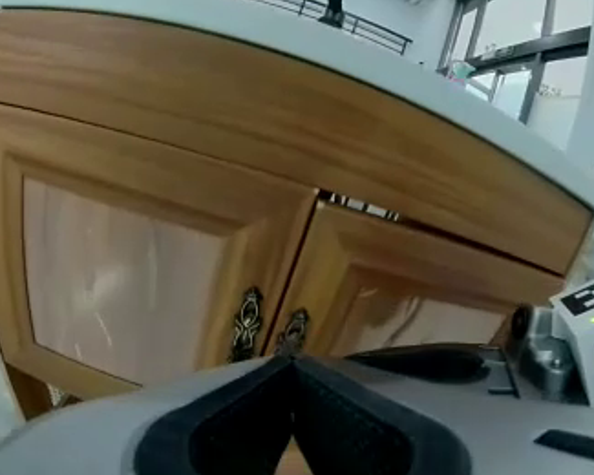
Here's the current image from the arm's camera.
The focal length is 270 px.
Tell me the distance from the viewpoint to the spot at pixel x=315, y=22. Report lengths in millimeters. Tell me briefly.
The spot at pixel x=315, y=22 sits 132 mm from the camera.
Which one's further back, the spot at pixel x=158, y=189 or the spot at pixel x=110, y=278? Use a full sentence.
In this photo, of the spot at pixel x=158, y=189 and the spot at pixel x=110, y=278, the more distant one is the spot at pixel x=110, y=278.
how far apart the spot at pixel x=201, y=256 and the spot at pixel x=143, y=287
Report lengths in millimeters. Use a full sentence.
The distance from the spot at pixel x=201, y=256 to the spot at pixel x=143, y=287 is 56 mm.
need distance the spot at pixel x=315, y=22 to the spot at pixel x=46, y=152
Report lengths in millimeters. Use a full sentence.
The segment joining the spot at pixel x=315, y=22 and the spot at pixel x=46, y=152 has a length of 197 mm.
